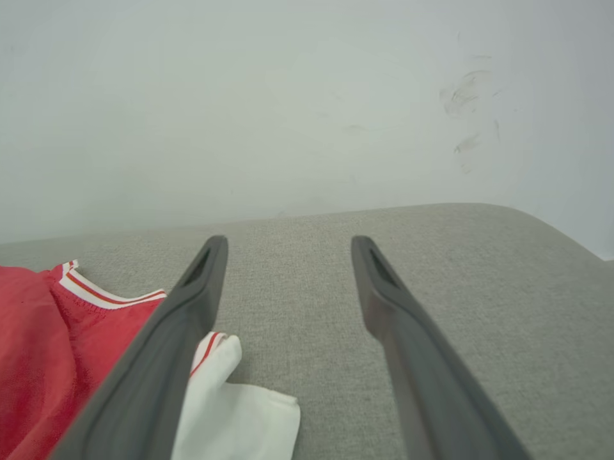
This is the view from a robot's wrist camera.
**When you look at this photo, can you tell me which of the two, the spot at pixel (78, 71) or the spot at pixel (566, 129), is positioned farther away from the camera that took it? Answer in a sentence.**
The spot at pixel (566, 129) lies farther out.

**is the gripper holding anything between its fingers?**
no, there's nothing between them

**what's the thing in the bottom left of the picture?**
red and white clothing or fabric

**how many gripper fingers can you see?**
two

